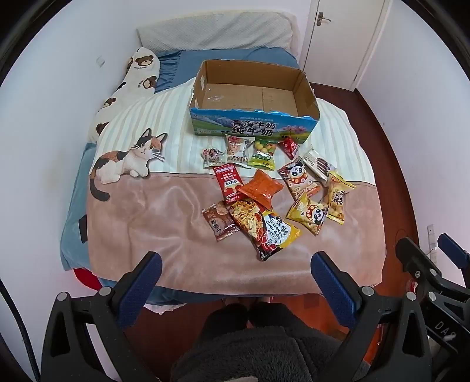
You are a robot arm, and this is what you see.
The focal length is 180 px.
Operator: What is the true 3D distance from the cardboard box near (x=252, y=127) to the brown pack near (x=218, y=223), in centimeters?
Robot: approx. 24.4 centimeters
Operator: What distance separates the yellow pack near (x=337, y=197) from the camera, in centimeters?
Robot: approx. 39.9 centimeters
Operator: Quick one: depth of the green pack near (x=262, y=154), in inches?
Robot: approx. 17.9 inches
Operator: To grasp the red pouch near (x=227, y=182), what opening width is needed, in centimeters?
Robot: approx. 5.5 centimeters
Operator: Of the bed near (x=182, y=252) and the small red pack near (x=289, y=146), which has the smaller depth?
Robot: the bed
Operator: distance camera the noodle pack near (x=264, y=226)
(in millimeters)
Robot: approx. 385 millimeters
